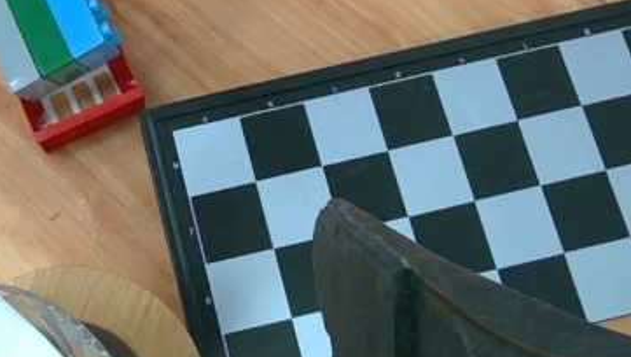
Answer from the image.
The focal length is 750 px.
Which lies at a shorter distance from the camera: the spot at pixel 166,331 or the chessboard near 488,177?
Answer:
Going with the spot at pixel 166,331.
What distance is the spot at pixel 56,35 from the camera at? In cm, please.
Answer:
Around 36.9cm.
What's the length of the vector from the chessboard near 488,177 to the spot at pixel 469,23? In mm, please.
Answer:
My estimate is 107mm.
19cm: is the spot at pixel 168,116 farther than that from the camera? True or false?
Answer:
true
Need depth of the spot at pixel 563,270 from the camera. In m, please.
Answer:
Close to 0.421m.
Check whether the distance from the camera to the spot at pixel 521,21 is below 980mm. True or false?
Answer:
true
